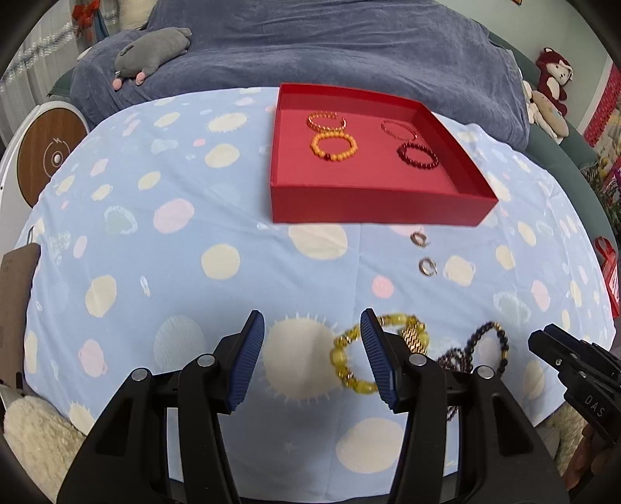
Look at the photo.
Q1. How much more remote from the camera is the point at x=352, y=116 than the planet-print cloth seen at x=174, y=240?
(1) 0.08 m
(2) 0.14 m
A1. 2

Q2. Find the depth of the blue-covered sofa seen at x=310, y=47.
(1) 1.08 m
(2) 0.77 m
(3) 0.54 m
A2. 2

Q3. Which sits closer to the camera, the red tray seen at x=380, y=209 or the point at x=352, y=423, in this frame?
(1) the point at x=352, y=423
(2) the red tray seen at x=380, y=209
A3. 1

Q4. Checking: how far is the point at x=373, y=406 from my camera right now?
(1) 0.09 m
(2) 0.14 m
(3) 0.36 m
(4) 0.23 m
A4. 2

